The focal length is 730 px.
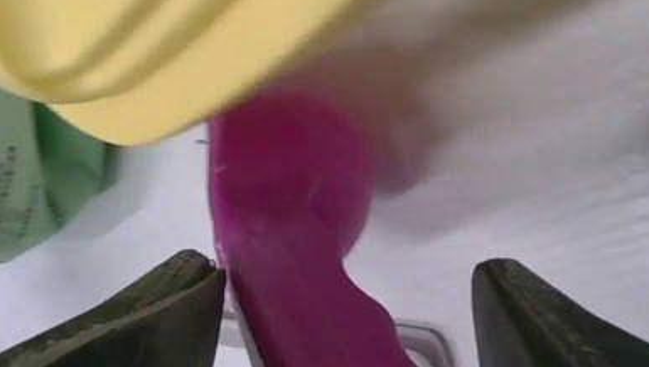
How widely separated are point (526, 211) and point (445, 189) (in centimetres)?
2.6

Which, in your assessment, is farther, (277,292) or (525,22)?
(525,22)

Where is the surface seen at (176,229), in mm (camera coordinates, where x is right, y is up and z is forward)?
(-69, -22, 344)

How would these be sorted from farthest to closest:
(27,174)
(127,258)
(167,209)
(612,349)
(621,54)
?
1. (127,258)
2. (167,209)
3. (27,174)
4. (621,54)
5. (612,349)

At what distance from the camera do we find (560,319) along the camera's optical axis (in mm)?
105

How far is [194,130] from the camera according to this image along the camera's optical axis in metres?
0.297

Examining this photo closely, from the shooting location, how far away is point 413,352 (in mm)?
243

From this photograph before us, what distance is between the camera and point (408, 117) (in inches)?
8.23

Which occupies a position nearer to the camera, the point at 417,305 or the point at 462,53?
the point at 462,53

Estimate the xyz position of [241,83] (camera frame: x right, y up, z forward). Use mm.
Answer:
(-14, 17, 125)

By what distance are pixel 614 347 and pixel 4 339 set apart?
689 mm

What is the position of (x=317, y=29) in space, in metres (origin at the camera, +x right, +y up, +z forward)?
(-0.001, 0.023, 0.108)

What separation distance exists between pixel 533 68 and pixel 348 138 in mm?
48

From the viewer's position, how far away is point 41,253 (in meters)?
0.502

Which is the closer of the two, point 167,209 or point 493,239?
point 493,239

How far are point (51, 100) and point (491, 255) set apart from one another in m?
0.123

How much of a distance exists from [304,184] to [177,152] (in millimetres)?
165

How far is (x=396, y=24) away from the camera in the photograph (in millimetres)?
198

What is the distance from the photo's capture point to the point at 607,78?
0.526ft

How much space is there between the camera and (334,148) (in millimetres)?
173

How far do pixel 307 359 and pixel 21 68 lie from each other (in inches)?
3.27

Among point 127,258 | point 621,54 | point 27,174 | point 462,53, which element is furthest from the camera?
point 127,258

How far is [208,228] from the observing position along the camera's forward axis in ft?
1.052
